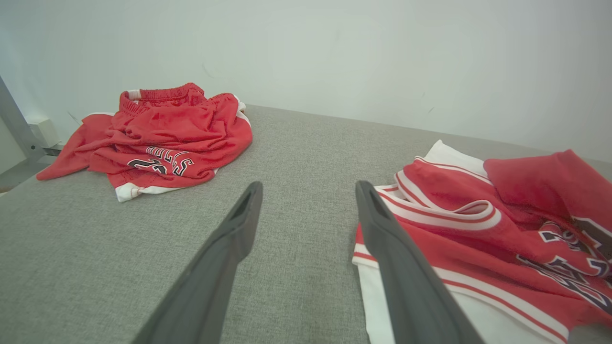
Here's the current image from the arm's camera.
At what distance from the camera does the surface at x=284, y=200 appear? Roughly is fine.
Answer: About 9 inches.
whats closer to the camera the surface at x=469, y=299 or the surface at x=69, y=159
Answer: The surface at x=469, y=299.
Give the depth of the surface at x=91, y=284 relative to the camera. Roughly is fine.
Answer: About 6 inches.
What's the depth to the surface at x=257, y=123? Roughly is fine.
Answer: About 14 inches.
